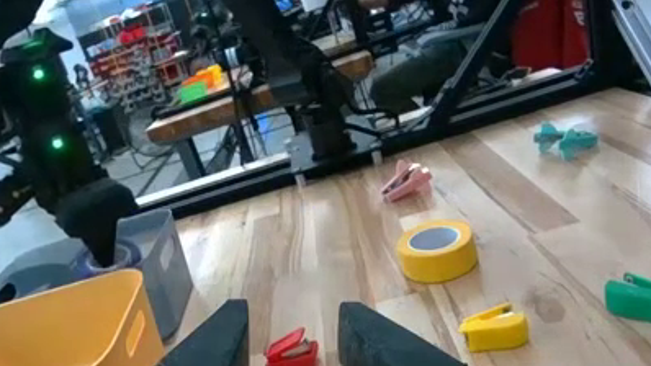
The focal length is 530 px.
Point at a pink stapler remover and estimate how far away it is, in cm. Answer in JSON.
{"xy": [413, 178], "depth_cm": 59.1}
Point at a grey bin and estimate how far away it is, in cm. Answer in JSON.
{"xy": [41, 270], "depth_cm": 62.7}
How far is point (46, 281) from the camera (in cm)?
62.6
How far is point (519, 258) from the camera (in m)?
0.416
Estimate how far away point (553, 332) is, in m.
0.333
